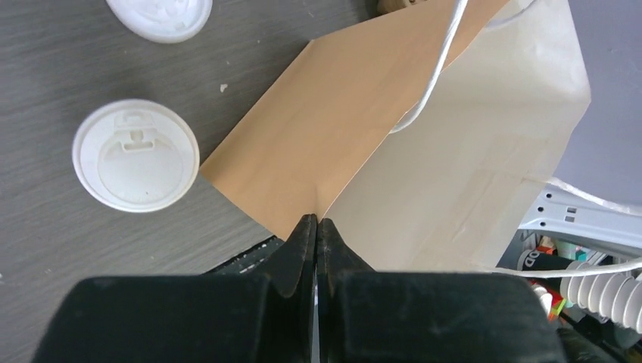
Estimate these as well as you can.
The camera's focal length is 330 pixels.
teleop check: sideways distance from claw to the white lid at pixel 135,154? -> 0.140 metres left
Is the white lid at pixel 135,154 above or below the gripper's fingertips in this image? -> Above
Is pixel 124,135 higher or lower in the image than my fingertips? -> Higher
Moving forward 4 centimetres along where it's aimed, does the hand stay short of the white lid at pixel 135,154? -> Yes
